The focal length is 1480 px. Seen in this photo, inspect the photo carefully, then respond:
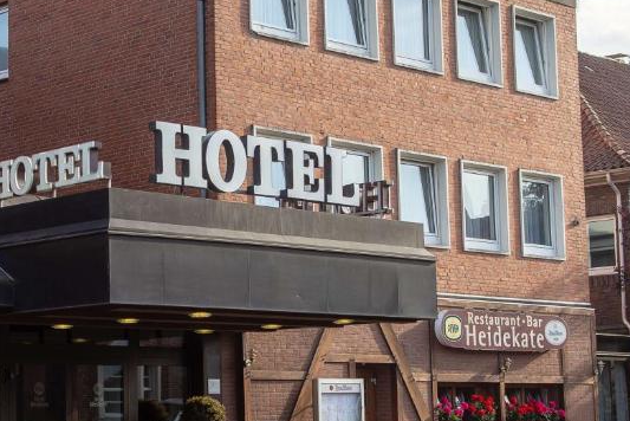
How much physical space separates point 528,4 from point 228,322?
10266 millimetres

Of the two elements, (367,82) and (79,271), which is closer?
(79,271)

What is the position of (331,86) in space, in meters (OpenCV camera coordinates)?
(0.26, -1.93, 22.94)

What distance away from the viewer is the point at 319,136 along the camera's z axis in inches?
890

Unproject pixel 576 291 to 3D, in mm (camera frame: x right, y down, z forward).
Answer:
(4770, 1477, 26946)

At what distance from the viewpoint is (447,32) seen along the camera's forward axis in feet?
82.4

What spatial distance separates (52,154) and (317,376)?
19.2ft

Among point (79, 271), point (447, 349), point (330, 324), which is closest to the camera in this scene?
point (79, 271)

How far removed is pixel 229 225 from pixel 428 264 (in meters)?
3.65

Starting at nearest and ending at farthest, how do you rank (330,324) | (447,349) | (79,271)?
(79,271), (330,324), (447,349)

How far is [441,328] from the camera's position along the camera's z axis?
23.8 meters

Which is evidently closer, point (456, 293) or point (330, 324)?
point (330, 324)

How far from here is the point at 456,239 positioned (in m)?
24.6

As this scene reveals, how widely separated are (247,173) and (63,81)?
526 centimetres

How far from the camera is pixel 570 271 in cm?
2684

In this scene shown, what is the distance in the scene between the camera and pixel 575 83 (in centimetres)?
2753

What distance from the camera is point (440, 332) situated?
23.8m

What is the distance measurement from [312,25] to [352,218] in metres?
4.85

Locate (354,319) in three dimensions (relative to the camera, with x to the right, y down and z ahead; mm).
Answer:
(515, 1440, 19520)

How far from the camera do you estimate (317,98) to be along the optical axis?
74.4 ft

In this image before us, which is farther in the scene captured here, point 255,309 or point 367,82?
point 367,82

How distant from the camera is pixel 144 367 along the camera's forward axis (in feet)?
68.1

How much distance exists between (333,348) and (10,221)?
6862mm
